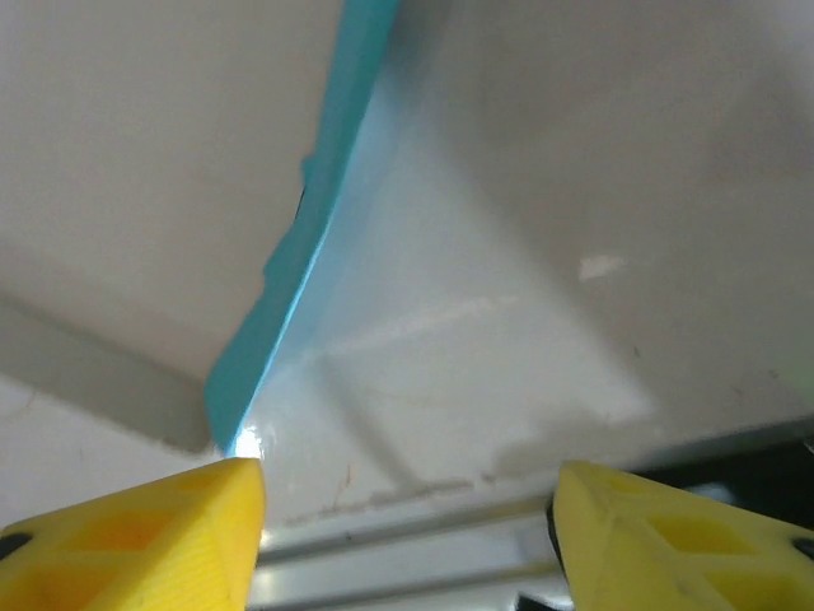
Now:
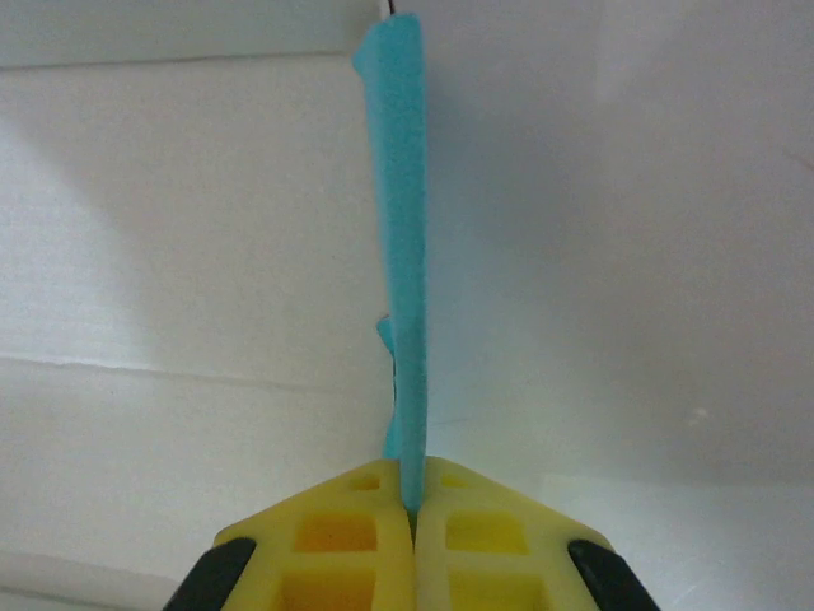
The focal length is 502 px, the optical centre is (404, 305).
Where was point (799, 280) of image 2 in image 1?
out of view
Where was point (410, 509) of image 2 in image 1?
on the gripper
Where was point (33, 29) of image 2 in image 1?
out of view
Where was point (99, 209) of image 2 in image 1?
out of view
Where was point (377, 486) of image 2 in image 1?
on the gripper
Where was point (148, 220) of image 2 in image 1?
out of view
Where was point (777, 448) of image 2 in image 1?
out of view
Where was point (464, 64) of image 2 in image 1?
out of view
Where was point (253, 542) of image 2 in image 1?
on the gripper
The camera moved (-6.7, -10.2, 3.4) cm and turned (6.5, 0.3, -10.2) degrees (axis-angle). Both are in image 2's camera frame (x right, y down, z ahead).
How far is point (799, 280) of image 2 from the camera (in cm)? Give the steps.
Match in image 1: out of view, so can't triangulate
Depth by eye ≈ 8.1 cm
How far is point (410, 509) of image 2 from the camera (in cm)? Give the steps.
Match in image 1: it moves with the camera, so can't triangulate
Depth by eye ≈ 7.2 cm
